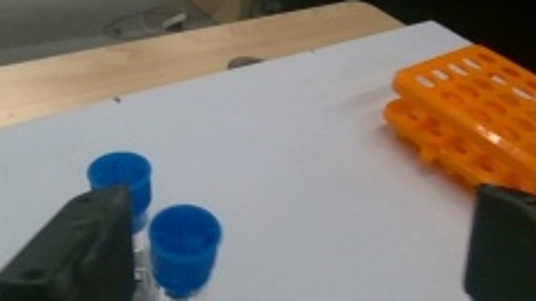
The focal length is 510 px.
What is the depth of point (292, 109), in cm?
39.5
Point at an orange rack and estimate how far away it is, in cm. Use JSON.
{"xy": [492, 125], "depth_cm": 33.6}
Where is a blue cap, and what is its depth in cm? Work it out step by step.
Location: (184, 229)
Endpoints: (151, 250), (215, 250)
Size in pixels = 215 - 151 = 64 px
True size ~ 1.2 cm
Distance = focal length * true size / size in pixels = 510 * 1.2 / 64 = 9.6 cm
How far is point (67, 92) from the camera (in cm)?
39.2
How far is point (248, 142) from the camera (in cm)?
35.5
